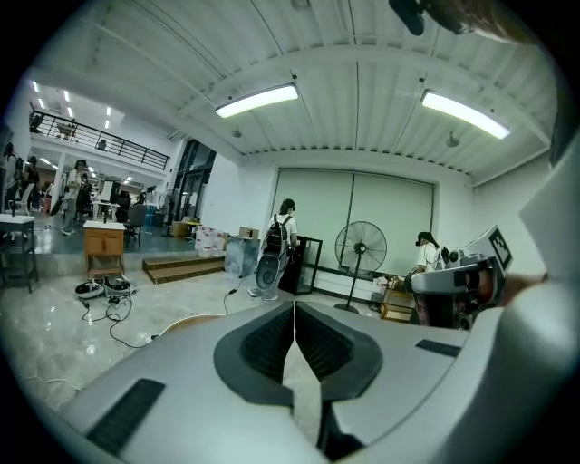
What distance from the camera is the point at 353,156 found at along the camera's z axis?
2.423m

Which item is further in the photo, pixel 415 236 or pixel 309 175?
pixel 309 175

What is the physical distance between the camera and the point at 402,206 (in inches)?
90.62

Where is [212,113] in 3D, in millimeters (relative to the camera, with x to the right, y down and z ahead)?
(-1415, -2151, 1809)

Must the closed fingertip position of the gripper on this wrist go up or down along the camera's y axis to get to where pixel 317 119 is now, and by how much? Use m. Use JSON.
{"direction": "up", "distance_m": 1.861}

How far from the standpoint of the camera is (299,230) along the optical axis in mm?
3025

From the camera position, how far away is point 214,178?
3.900m

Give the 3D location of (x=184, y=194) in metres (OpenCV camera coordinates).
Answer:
(-4.702, -1.704, 5.066)

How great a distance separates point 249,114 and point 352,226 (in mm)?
2510

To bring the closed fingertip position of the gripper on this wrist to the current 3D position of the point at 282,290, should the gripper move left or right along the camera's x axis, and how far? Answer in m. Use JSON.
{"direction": "left", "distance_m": 0.175}

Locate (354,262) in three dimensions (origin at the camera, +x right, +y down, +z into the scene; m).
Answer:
(0.975, 0.452, 1.977)

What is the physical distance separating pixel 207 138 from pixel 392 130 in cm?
353.5

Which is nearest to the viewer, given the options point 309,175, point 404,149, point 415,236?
point 404,149

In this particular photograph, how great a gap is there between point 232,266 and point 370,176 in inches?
136.41

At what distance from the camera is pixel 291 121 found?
1963 mm

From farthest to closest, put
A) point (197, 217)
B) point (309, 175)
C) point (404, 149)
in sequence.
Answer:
point (197, 217) > point (309, 175) > point (404, 149)

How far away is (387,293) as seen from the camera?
195.7cm

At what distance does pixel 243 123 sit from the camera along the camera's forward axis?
2104 millimetres

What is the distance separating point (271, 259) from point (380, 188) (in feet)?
8.347

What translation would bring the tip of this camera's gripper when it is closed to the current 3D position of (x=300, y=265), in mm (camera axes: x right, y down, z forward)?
(153, 505, 2235)

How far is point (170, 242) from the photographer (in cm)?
292.9

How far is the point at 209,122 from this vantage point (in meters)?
2.063

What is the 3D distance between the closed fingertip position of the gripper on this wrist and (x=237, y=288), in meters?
2.418

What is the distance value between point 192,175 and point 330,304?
21.876ft

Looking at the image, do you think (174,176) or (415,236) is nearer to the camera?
(415,236)

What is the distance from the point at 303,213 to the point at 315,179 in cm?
81.5

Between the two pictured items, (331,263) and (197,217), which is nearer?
(331,263)
